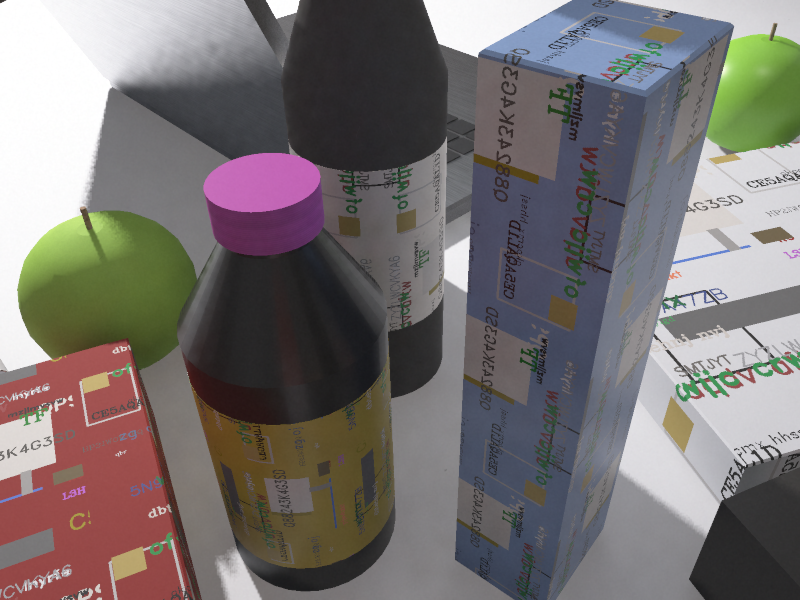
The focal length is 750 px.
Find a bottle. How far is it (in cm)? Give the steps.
Location: (291, 378)
Edge pixels: (188, 377), (389, 366)
Apparent size = √((389 - 188)² + (377 - 366)²) = 201 px
Physical size ≈ 5.8 cm
Depth = focal length · physical size / apparent size = 750 · 5.8 / 201 = 21.6 cm
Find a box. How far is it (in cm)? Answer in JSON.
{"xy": [570, 269], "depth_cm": 16.6}
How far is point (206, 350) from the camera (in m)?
0.203
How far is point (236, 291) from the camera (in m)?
0.196
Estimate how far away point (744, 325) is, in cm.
32.3
